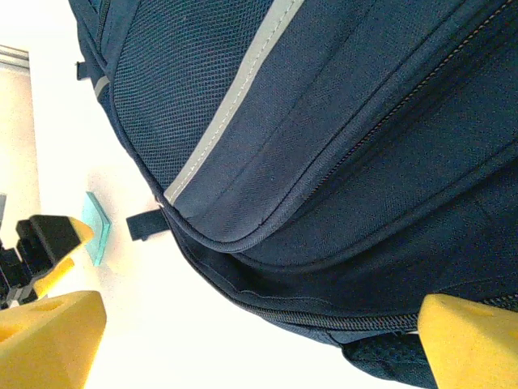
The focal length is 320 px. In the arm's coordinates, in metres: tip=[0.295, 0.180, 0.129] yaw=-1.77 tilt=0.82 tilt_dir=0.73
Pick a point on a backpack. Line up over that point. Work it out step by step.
Backpack: pixel (322, 146)
Spot straight below the gripper: (360, 266)
Gap right in the image ≈ 0.001 m
Gap up in the image ≈ 0.052 m
Image right, in the arm's axes = (cos(yaw), sin(yaw)) = (cos(-1.77), sin(-1.77)) = (-0.198, -0.980)
Image up, in the arm's axes = (-sin(yaw), cos(yaw)) = (0.980, -0.198)
Move = gap right × image right + gap up × image up = 0.001 × (-0.198, -0.980) + 0.052 × (0.980, -0.198) = (0.051, -0.011) m
Target = tip + move = (0.295, 0.180) + (0.051, -0.011) = (0.346, 0.169) m
Distance to move = √(0.051² + (-0.011)²) = 0.052 m
Already lined up (within 0.02 m)? 0.052 ≥ 0.02, so no
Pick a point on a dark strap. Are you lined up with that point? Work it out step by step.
Dark strap: pixel (144, 224)
Spot straight below the gripper: (360, 266)
Gap right in the image ≈ -0.238 m
Gap up in the image ≈ 0.000 m
Image right, in the arm's axes = (cos(yaw), sin(yaw)) = (cos(-1.77), sin(-1.77)) = (-0.198, -0.980)
Image up, in the arm's axes = (-sin(yaw), cos(yaw)) = (0.980, -0.198)
Move = gap right × image right + gap up × image up = -0.238 × (-0.198, -0.980) + 0.000 × (0.980, -0.198) = (0.047, 0.233) m
Target = tip + move = (0.295, 0.180) + (0.047, 0.233) = (0.342, 0.413) m
Distance to move = √(0.047² + 0.233²) = 0.238 m
Lined up (within 0.02 m)? 0.238 ≥ 0.02, so no
